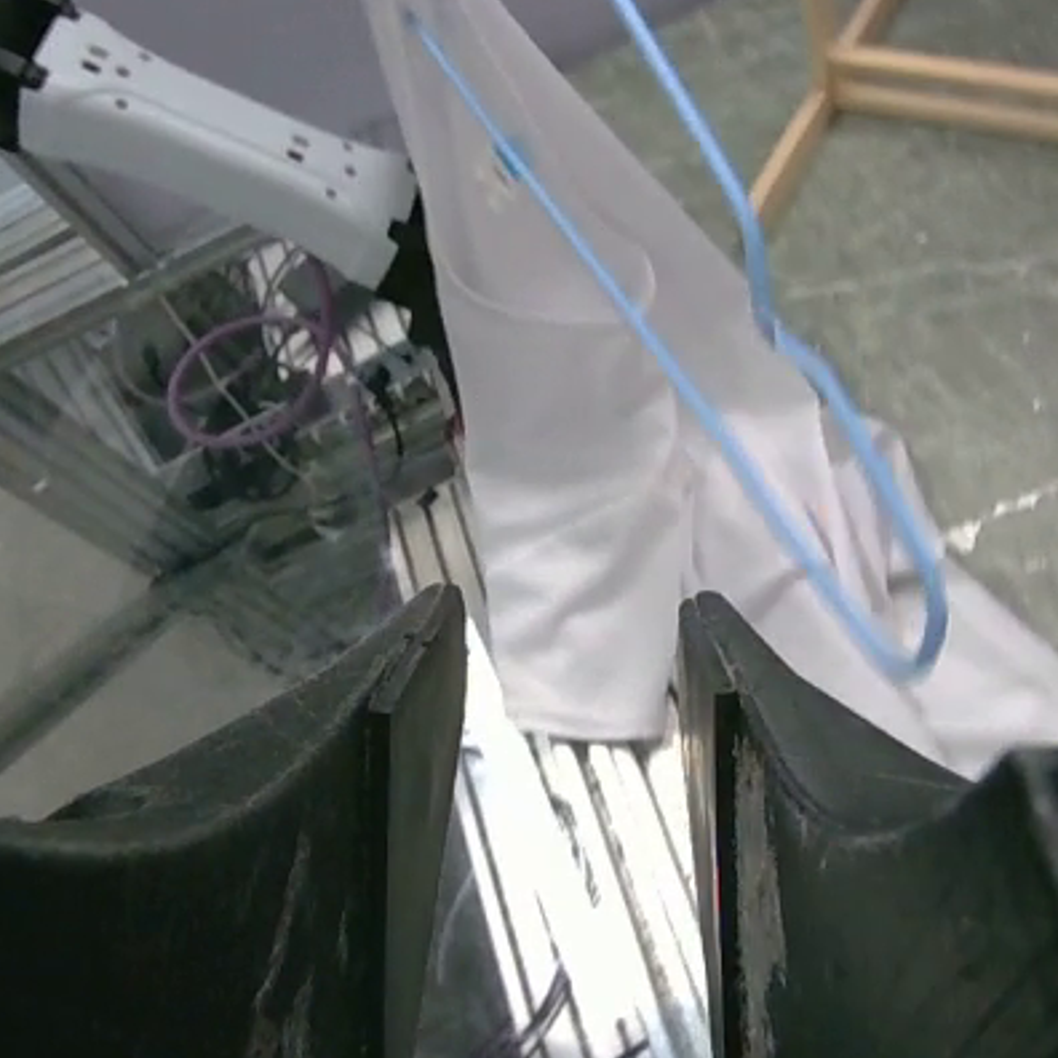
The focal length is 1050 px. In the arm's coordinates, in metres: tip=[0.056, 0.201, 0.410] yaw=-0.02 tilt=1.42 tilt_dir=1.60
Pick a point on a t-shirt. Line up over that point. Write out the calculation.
T-shirt: at (570, 514)
Where the gripper would land: (847, 935)
Gap right in the image ≈ -0.124 m
Gap up in the image ≈ 0.212 m
Image right, in the arm's axes = (cos(yaw), sin(yaw)) = (cos(-0.02), sin(-0.02)) = (1.000, -0.020)
Image up, in the arm's axes = (-sin(yaw), cos(yaw)) = (0.020, 1.000)
Move = gap right × image right + gap up × image up = -0.124 × (1.000, -0.020) + 0.212 × (0.020, 1.000) = (-0.120, 0.214) m
New position = tip + move = (0.056, 0.201) + (-0.120, 0.214) = (-0.064, 0.415) m
Distance to move = √((-0.120)² + 0.214²) = 0.245 m
Lined up already (within 0.02 m)? 0.245 ≥ 0.02, so no
